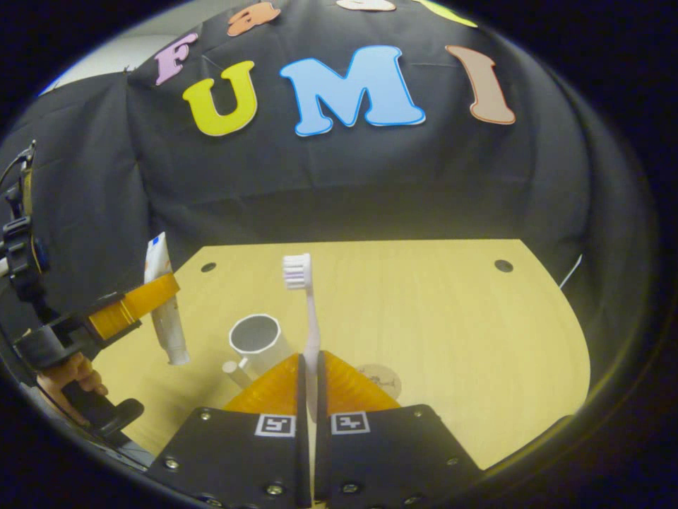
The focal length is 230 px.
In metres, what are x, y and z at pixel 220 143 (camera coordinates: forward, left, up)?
(0.614, 0.389, 0.442)

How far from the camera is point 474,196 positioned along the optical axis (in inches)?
20.76

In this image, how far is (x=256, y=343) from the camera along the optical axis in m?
0.294

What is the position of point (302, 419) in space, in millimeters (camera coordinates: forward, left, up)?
(68, 12, -76)

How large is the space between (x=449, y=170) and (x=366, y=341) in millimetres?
501

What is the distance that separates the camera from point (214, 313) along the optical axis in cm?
43.7

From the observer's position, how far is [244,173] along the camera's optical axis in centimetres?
66.9

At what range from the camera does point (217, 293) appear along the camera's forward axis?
505mm

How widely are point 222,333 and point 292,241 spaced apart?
1.523 ft

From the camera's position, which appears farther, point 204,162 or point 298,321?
point 204,162

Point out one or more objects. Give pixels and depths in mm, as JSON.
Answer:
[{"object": "round wooden coaster", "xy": [380, 378], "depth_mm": 272}, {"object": "pale pink toothbrush", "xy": [313, 341], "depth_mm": 142}, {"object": "light wooden desktop", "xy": [436, 318], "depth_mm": 371}, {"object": "white cup", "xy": [258, 342], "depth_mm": 294}, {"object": "toothpaste tube", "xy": [169, 332], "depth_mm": 196}]

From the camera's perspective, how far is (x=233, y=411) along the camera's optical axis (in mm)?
62

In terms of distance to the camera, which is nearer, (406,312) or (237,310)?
(406,312)

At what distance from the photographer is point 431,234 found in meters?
0.629

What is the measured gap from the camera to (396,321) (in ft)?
1.252

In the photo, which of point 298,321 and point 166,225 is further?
point 166,225

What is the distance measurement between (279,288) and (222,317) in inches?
5.95

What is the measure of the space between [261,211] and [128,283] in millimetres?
721
